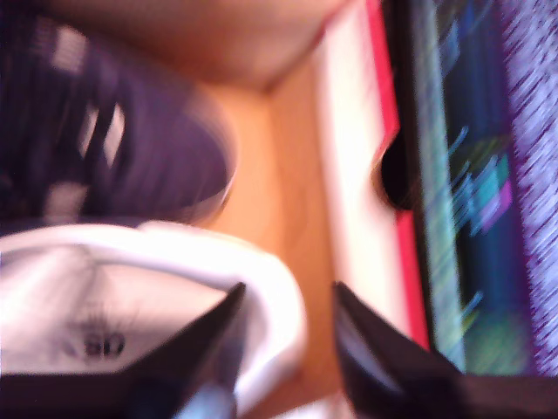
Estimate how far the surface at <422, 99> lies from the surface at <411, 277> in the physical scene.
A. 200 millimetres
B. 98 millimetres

B.

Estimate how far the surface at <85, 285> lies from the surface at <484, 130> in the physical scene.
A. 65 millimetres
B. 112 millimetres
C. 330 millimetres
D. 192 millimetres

D.

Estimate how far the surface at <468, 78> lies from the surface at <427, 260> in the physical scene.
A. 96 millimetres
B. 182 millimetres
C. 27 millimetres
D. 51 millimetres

A.

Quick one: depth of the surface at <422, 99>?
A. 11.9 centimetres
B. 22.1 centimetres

B.

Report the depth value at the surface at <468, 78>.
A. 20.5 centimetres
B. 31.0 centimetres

A.

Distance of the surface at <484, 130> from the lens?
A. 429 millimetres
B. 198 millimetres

B.

